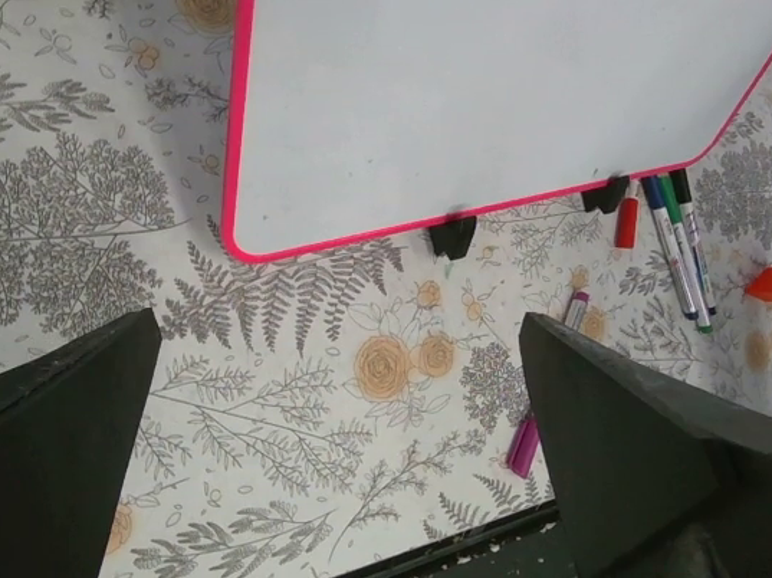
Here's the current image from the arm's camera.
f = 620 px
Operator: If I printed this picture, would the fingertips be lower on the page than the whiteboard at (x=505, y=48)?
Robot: Yes.
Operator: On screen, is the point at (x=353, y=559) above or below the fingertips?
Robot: Below.
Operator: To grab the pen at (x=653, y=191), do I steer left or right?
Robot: Right.
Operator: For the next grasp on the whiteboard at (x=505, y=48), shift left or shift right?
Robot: Right.
